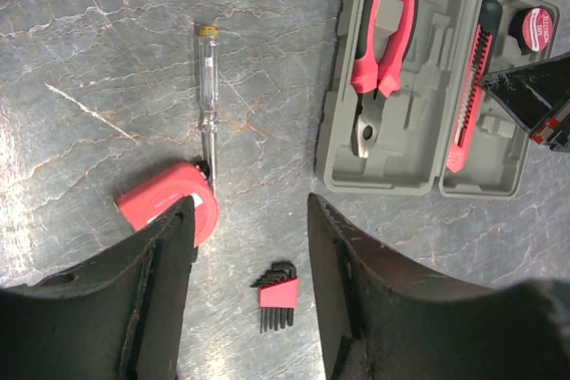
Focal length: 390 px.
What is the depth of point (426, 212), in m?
0.400
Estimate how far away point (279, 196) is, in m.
0.327
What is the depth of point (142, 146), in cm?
27.5
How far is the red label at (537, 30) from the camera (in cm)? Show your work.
Actual size ≈ 4.1 cm
Opposite edges: (537, 8), (537, 51)
Size in the image = 51 − 8 = 43 px
Distance = focal length × actual size ÷ size in the image = 390 × 4.1 ÷ 43 = 37.2 cm
